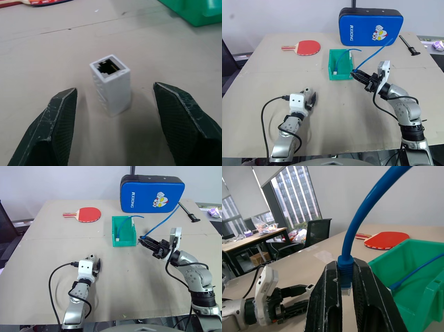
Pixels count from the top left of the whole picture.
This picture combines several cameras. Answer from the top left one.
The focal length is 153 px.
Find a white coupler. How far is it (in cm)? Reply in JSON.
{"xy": [112, 84], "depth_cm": 8.7}
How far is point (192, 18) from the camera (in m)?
0.16
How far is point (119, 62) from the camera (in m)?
0.10
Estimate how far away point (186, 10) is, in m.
0.17
